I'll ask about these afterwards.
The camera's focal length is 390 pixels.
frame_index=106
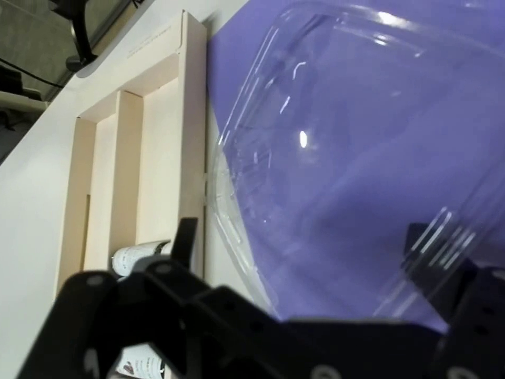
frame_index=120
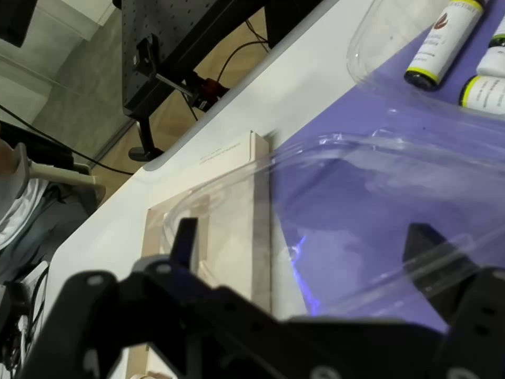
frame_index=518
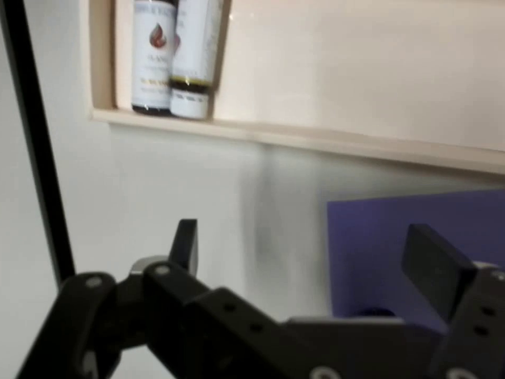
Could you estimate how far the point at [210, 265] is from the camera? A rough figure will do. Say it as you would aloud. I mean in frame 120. thirty-nine centimetres
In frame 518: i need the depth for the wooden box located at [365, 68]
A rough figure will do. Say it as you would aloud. twenty-three centimetres
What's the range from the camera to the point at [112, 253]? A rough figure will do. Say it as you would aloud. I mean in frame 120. fifty-five centimetres
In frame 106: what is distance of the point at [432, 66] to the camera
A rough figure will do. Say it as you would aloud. twenty centimetres
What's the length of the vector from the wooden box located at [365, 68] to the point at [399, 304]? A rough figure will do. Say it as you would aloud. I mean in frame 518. fifteen centimetres
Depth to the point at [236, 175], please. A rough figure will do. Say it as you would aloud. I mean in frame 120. thirty-nine centimetres
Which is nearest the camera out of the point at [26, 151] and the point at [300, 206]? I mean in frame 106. the point at [300, 206]
